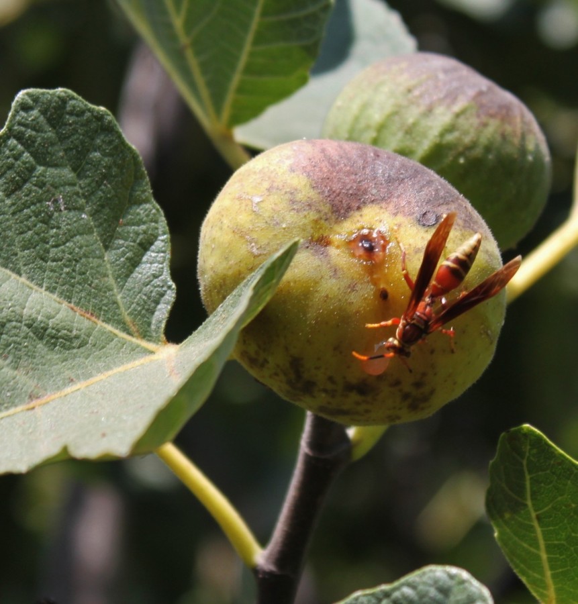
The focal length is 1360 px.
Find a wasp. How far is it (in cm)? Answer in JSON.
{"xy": [435, 294], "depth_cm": 18.1}
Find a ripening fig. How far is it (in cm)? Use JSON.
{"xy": [349, 277], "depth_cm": 18.1}
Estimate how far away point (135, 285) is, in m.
0.21
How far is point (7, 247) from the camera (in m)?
0.20
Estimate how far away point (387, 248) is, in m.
0.18
